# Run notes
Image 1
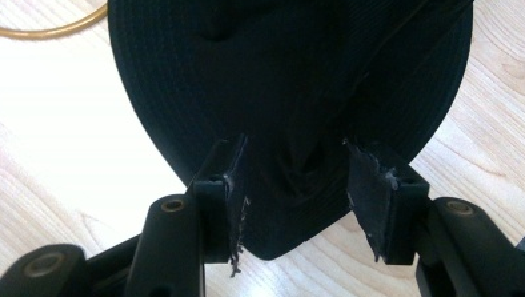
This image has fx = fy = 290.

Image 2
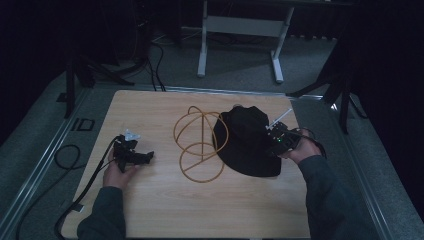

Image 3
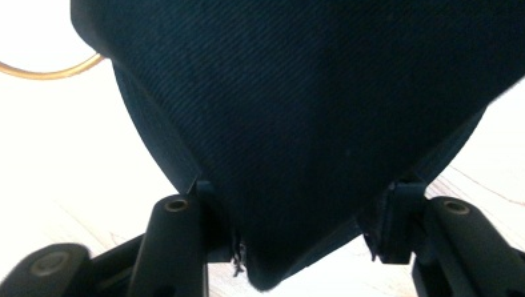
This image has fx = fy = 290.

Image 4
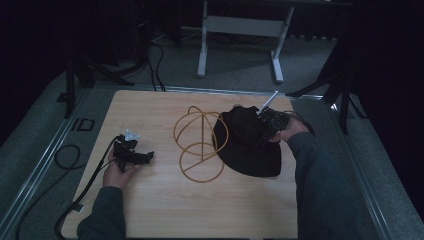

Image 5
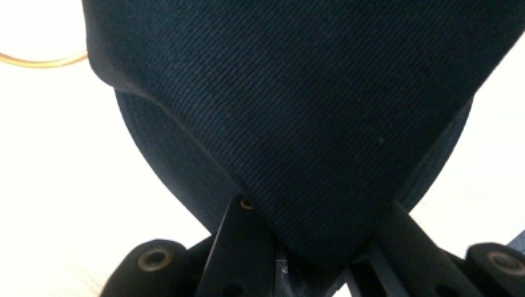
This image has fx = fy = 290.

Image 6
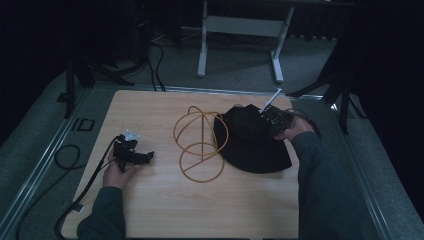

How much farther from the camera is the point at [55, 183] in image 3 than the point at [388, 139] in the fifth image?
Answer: 15.5 cm
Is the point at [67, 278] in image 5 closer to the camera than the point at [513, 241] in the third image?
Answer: no
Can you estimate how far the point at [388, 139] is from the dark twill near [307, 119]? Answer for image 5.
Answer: 2.0 cm
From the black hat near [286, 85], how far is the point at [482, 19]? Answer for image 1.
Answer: 15.9 cm
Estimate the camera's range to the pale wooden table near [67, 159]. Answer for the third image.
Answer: 21.9 cm
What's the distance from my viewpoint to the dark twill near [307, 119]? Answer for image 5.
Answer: 7.0 cm
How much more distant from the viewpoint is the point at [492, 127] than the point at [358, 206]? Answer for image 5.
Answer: 14.3 cm
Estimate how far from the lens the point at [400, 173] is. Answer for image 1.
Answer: 7.6 cm
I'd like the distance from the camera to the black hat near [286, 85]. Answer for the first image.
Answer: 19.3 cm
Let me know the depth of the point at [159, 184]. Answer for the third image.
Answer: 21.6 cm
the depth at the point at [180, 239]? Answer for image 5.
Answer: 23.1 cm
